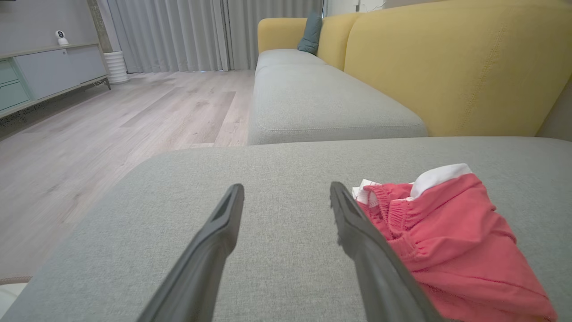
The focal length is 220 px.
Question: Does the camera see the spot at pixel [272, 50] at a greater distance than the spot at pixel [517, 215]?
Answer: yes

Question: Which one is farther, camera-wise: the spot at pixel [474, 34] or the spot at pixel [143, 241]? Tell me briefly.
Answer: Looks like the spot at pixel [474, 34].

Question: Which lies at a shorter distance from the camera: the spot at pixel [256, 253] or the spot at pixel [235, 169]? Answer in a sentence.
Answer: The spot at pixel [256, 253] is in front.

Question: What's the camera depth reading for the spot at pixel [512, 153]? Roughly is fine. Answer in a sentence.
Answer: The depth is 41 cm.

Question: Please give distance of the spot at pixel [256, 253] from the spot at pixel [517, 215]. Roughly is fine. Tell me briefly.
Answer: About 33 cm, straight-line.

